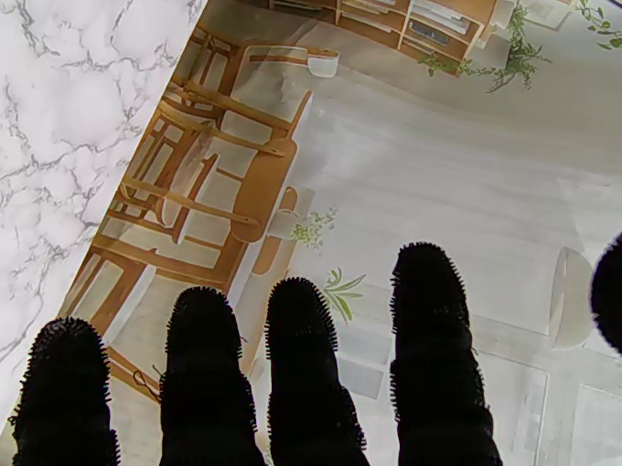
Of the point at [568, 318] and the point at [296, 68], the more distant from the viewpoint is the point at [296, 68].
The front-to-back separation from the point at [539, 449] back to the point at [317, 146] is 17.9 centimeters.
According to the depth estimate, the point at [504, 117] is 80.5 centimeters from the camera.
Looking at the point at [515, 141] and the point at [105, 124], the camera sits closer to the point at [105, 124].
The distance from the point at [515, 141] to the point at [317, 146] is 31.4 centimeters.
